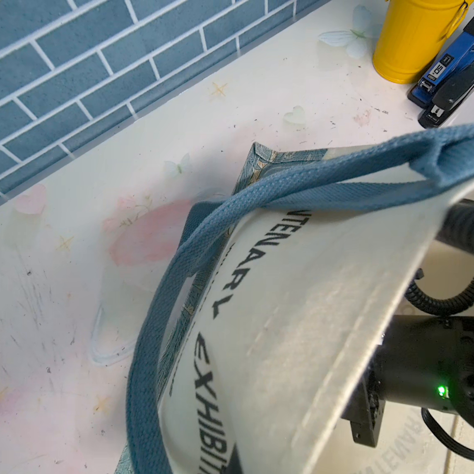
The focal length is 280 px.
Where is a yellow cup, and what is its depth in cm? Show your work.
Pixel: (422, 23)
Edges: (383, 25), (442, 44)
Apparent span = √((442 - 383)² + (44 - 25)²) = 62 px
Physical span ≈ 8.3 cm
Depth = focal length · physical span / apparent span = 280 · 8.3 / 62 = 37.5 cm
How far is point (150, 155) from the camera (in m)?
0.440
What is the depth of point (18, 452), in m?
0.333
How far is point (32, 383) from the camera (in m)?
0.354
